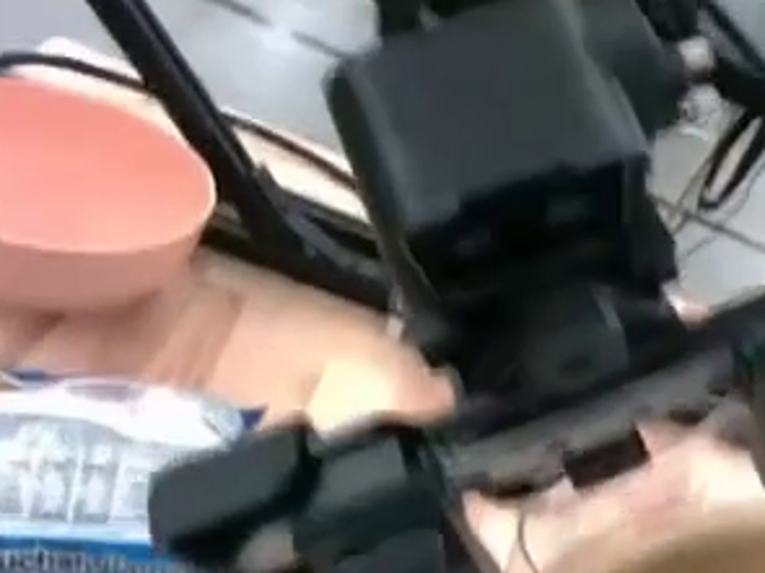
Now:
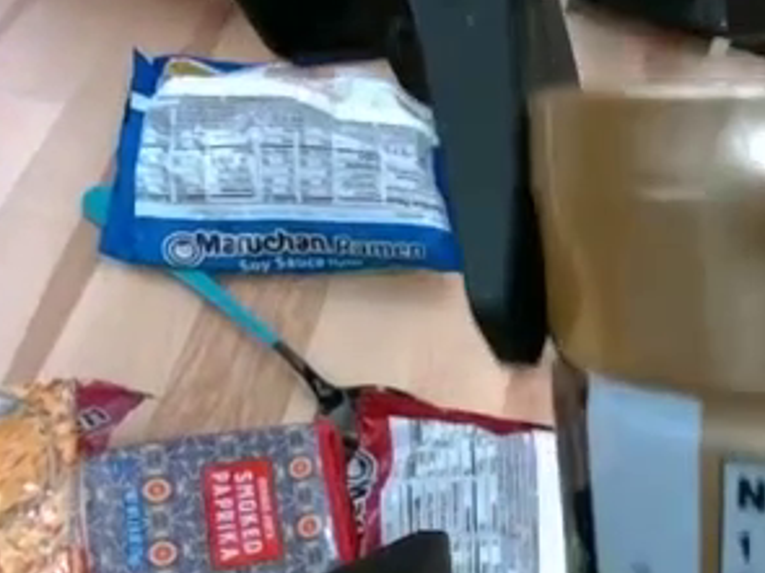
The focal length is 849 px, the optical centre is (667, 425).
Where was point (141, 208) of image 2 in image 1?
out of view
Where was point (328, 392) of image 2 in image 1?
out of view
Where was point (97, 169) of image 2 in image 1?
out of view
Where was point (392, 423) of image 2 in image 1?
out of view
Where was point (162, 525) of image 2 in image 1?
out of view
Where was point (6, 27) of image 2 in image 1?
out of view
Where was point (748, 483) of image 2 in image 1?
out of view
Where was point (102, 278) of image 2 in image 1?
out of view
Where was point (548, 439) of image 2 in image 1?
out of view
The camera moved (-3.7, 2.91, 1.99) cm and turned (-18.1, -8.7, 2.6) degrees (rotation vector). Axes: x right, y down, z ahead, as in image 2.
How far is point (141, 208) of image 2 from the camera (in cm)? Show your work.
Same point in image 1: out of view, so can't triangulate
Estimated depth ≈ 35.3 cm
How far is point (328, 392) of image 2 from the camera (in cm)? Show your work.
Same point in image 1: out of view, so can't triangulate
Estimated depth ≈ 35.5 cm
